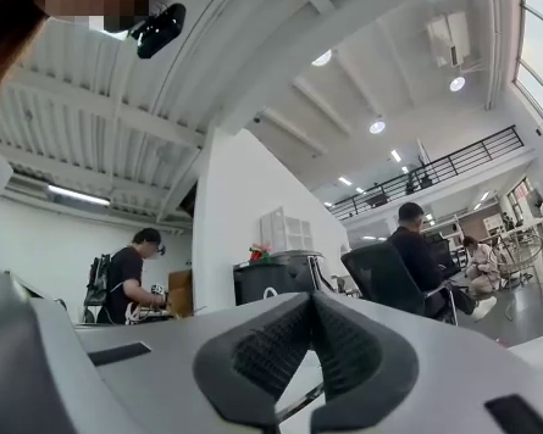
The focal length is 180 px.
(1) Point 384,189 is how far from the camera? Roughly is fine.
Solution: 588cm
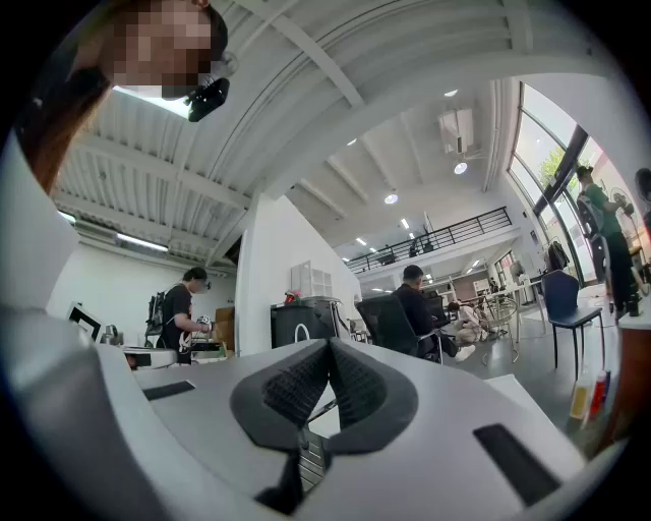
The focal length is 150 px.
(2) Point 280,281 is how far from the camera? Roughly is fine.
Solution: 272cm
